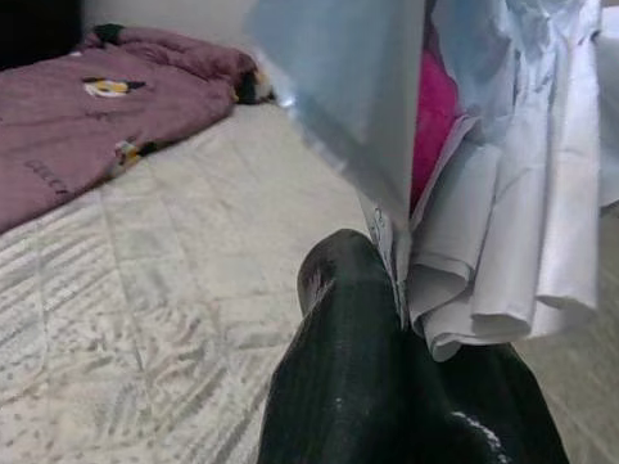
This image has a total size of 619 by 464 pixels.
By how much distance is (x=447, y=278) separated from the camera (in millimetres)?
63

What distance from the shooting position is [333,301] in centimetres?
6.7

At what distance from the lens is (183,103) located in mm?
1159

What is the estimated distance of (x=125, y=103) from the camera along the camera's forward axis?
1.109m

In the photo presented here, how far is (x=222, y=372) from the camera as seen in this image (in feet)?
1.915

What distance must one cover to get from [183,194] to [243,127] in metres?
0.342

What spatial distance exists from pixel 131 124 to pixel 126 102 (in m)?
0.108

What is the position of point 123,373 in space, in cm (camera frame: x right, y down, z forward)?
(-19.6, 15.0, 56.3)

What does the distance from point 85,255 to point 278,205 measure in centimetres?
32.3

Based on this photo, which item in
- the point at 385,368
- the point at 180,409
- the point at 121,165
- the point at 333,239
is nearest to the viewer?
the point at 385,368

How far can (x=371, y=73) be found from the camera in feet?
0.229

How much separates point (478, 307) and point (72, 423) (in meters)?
0.537

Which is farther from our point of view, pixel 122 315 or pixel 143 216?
pixel 143 216

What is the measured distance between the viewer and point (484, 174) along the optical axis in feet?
0.221

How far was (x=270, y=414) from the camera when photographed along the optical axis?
0.200 feet

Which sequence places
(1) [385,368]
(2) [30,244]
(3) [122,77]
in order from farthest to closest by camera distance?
(3) [122,77]
(2) [30,244]
(1) [385,368]

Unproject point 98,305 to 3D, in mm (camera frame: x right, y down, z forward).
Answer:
(-254, 88, 644)

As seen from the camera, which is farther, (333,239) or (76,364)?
(76,364)

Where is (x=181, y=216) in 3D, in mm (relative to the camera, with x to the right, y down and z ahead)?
(-202, -24, 842)

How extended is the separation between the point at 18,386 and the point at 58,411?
0.054 metres

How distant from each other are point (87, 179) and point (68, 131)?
0.515 ft

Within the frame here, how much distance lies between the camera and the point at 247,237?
820 millimetres

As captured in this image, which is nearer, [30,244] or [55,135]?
[30,244]
